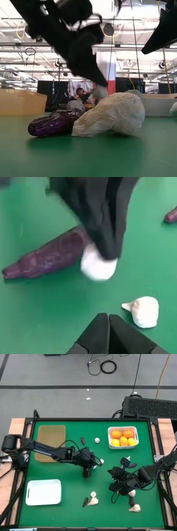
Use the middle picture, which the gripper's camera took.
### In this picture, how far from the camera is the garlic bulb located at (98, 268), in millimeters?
216 mm

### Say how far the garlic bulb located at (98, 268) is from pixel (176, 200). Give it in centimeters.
26.0 cm

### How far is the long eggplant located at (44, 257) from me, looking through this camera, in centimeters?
25.6 cm

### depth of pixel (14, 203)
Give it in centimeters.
33.5 cm

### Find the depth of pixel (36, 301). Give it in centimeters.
25.3 cm

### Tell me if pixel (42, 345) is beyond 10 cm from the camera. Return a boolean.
true

